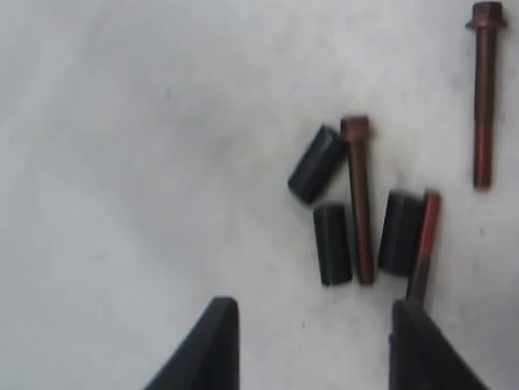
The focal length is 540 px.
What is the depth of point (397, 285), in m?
0.269
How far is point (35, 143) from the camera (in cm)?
30.9
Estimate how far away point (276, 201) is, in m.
0.278
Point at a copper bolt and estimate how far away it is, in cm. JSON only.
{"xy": [355, 130], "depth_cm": 24.8}
